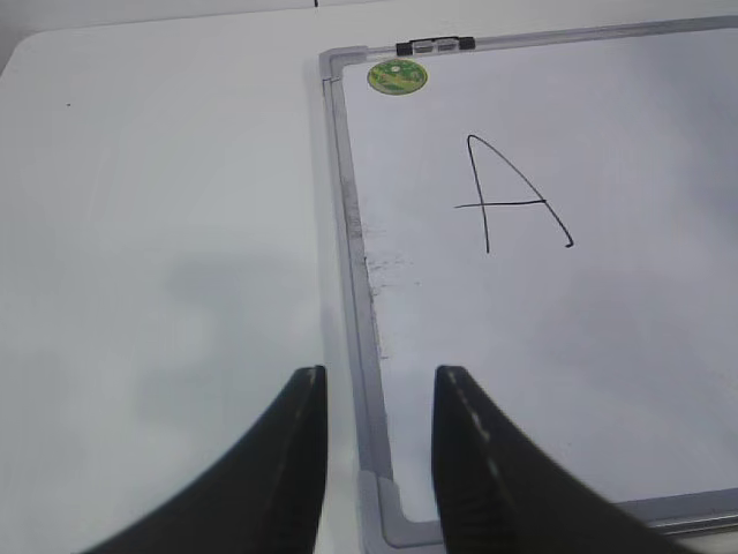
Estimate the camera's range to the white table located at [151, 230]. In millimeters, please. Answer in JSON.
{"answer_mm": 429}
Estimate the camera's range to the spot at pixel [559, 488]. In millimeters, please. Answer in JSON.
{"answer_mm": 75}
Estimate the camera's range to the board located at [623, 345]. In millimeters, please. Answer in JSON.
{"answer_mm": 359}
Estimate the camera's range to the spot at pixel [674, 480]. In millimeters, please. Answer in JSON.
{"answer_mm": 306}
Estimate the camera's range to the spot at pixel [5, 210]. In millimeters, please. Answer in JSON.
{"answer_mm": 444}
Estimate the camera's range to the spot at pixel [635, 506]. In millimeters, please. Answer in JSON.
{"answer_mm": 298}
